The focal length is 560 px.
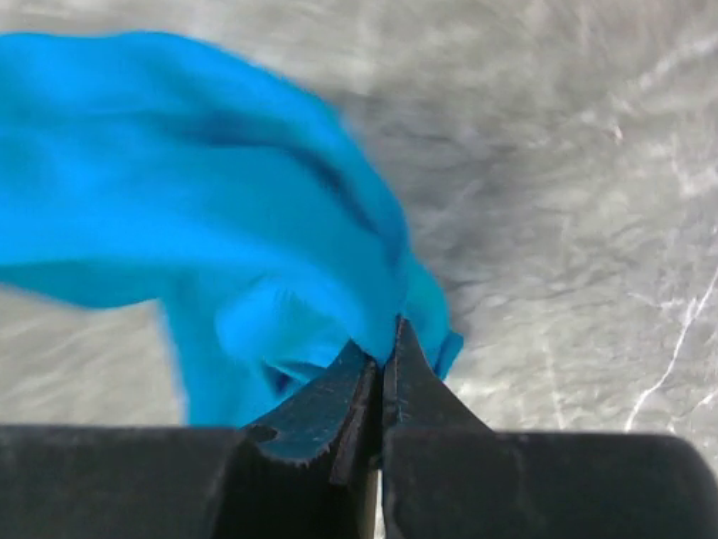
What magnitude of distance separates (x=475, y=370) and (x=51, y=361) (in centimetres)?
30.9

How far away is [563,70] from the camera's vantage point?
12.12 inches

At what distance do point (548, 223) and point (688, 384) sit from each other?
134mm

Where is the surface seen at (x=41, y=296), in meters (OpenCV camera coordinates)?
(-0.226, 0.019, 0.417)

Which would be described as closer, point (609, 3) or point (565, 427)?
point (609, 3)

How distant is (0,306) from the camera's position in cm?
42.7

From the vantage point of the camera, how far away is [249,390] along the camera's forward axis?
1.283ft

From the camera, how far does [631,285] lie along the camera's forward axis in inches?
12.79

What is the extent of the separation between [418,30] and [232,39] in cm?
11.5

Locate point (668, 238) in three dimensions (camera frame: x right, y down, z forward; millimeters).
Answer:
(183, -18, 315)

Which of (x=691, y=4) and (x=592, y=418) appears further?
(x=592, y=418)

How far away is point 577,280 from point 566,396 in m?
0.076

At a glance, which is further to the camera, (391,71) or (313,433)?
(391,71)

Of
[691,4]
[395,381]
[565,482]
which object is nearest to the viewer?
[565,482]

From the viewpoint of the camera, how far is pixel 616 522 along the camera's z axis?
2.9 centimetres

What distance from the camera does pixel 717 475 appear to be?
1.111 feet

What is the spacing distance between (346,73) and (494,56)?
8.8cm

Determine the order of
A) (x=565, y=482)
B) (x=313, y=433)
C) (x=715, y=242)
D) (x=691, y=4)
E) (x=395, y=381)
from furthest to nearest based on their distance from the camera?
1. (x=715, y=242)
2. (x=691, y=4)
3. (x=395, y=381)
4. (x=313, y=433)
5. (x=565, y=482)

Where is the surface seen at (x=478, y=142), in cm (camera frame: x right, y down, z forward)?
(7.1, -7.5, 32.7)

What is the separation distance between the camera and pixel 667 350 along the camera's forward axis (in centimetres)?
32.9

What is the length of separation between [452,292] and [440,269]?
0.055ft

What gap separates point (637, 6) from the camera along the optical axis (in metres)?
0.292

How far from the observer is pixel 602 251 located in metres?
0.325
